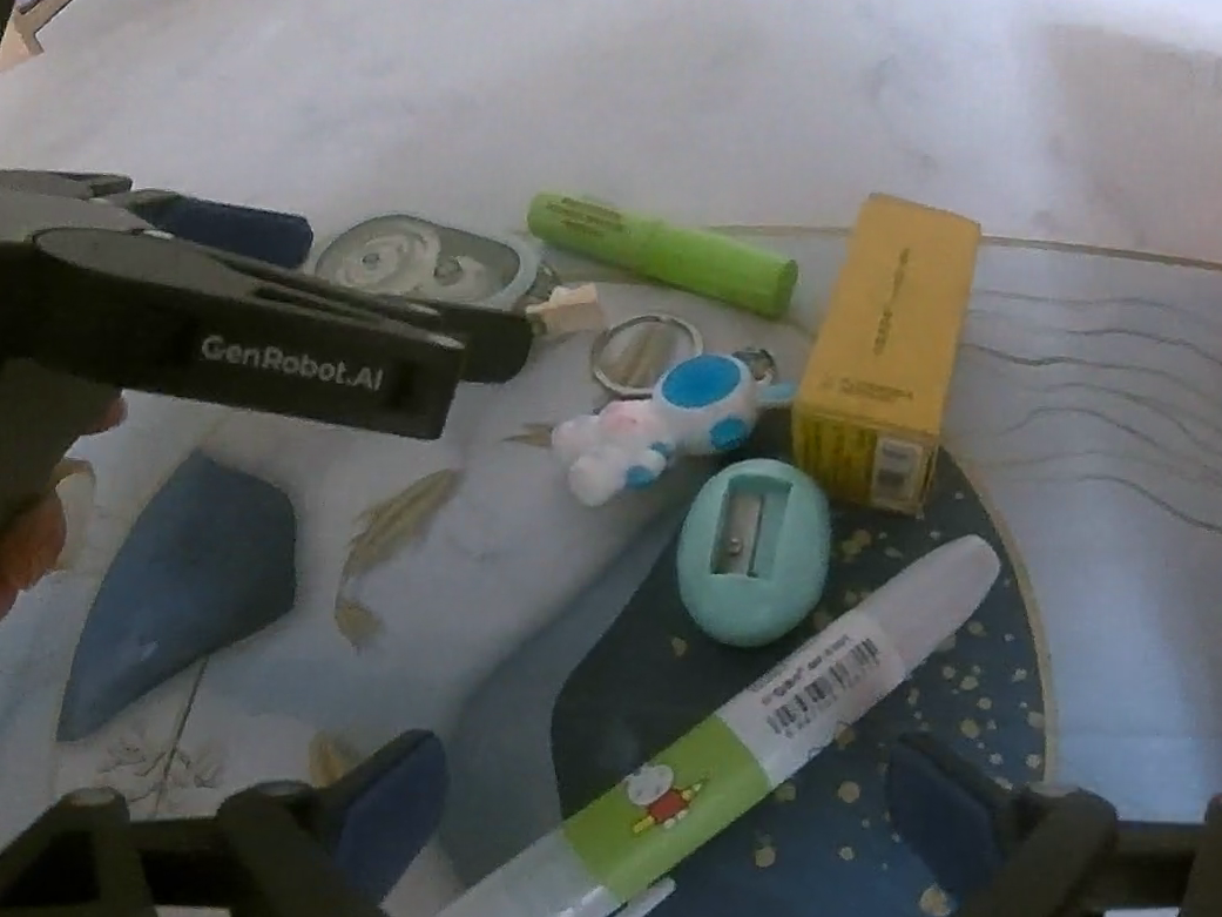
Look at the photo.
The vector from the pen at pixel 733,757 to the green highlighter at pixel 662,253 has a length of 14cm.
The distance separating the table at pixel 574,71 and the yellow box at pixel 885,352 is roughly 21cm.
From where the picture was taken, the pen at pixel 733,757 is about 15cm away.
Between the table at pixel 574,71 and the yellow box at pixel 885,352, the one more in the foreground is the yellow box.
The teal sharpener at pixel 756,552 is roughly 3cm across.
